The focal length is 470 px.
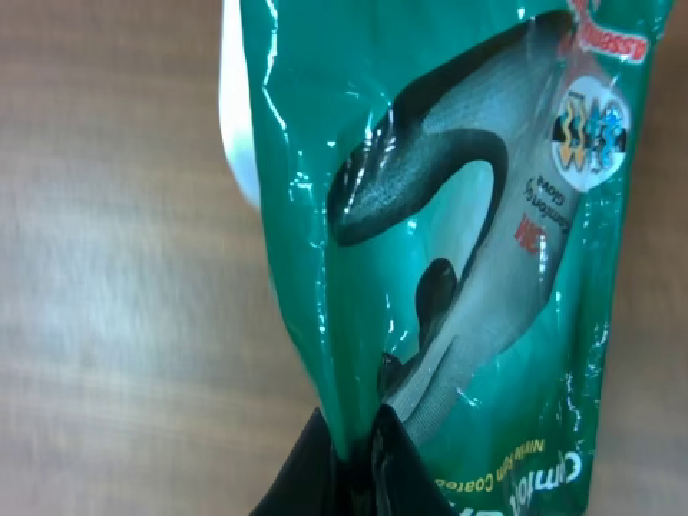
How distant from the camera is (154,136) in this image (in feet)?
0.713

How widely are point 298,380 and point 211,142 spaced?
0.114 metres

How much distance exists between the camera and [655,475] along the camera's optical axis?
0.176m

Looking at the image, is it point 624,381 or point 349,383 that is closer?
point 349,383

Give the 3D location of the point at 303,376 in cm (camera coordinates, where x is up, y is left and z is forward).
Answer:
(-4.9, 1.7, 19.2)

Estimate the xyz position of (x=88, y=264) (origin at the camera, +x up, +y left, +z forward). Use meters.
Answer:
(-0.003, 0.112, 0.207)

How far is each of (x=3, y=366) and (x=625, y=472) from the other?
10.16 inches

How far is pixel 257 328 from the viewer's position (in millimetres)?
196

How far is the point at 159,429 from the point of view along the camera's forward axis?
190mm

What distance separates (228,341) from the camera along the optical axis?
196 mm

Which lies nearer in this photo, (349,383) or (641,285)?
(349,383)

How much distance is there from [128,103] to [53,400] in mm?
136

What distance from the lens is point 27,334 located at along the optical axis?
20.2 cm

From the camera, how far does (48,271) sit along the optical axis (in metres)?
0.207

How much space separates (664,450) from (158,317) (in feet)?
0.696

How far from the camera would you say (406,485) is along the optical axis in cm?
6.2

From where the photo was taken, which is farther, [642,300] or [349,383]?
[642,300]

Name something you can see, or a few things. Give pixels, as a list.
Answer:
- green packet (476,287)
